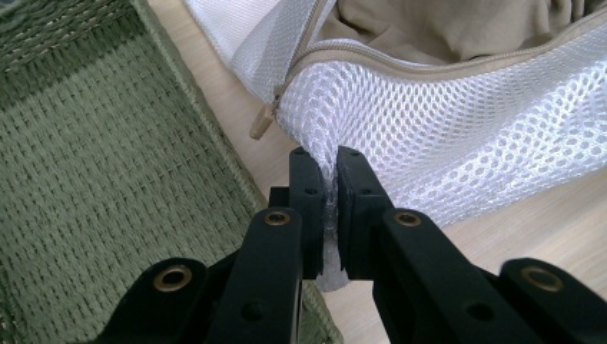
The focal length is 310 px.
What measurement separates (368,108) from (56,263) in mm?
329

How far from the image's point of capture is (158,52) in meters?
0.335

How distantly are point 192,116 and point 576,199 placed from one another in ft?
1.296

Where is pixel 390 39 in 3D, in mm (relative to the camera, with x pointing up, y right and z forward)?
(107, 71, 249)

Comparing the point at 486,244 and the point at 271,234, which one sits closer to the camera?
the point at 271,234

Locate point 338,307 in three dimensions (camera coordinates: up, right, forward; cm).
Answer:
(-12.9, 3.5, 29.4)

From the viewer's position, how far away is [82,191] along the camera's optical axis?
1.019 ft

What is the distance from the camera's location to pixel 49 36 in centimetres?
31.9

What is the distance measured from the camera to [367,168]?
0.100 meters

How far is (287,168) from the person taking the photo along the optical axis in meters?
0.316

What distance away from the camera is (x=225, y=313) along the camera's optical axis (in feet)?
0.164

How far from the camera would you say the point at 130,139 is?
31.9 centimetres

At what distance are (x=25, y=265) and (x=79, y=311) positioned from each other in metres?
0.072

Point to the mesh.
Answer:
[443, 135]

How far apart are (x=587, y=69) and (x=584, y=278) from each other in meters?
0.213

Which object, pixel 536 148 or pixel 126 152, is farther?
pixel 126 152

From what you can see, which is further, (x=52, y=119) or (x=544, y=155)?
(x=52, y=119)

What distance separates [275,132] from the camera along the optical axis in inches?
12.66
